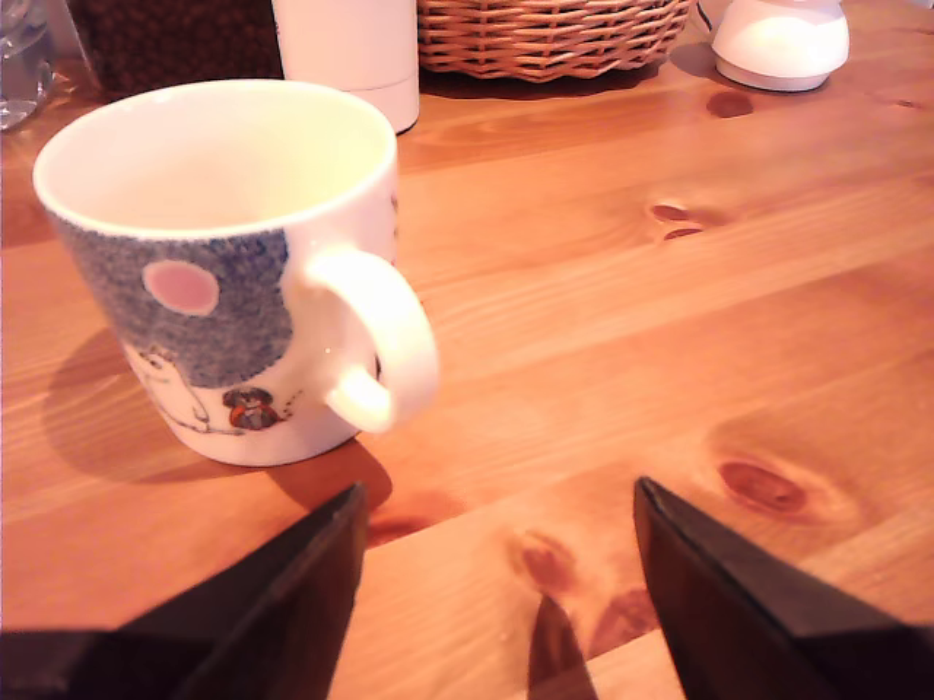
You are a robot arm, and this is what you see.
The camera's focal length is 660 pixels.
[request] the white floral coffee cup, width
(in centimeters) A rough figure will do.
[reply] 7 cm
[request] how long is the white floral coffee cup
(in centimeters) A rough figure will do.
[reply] 10 cm
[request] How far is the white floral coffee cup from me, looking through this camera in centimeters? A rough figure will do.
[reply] 19 cm
